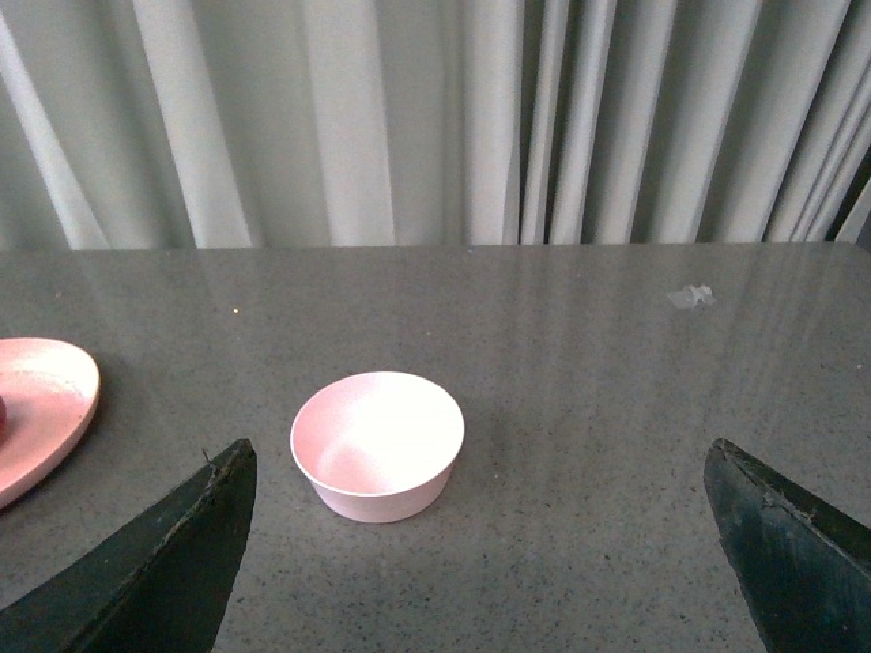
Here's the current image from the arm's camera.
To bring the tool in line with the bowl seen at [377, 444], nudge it left.
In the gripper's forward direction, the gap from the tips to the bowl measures two hundred fifty millimetres.
